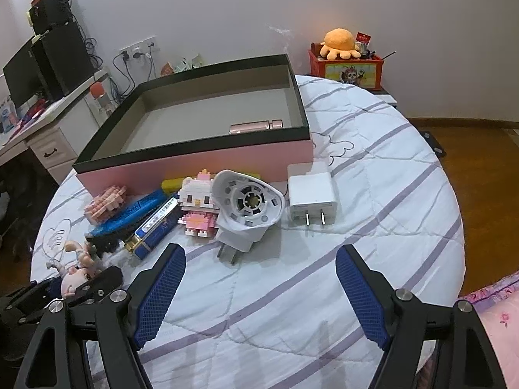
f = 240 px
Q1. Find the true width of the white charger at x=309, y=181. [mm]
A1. The breadth of the white charger at x=309, y=181 is about 39mm.

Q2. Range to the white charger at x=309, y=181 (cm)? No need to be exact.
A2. Relative to the camera, the white charger at x=309, y=181 sits at a depth of 20cm.

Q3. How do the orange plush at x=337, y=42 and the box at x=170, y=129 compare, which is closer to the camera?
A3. For the orange plush at x=337, y=42 versus the box at x=170, y=129, closer to the camera is the box.

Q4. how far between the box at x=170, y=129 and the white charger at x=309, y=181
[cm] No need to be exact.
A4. The vector from the box at x=170, y=129 to the white charger at x=309, y=181 has a length of 24cm.

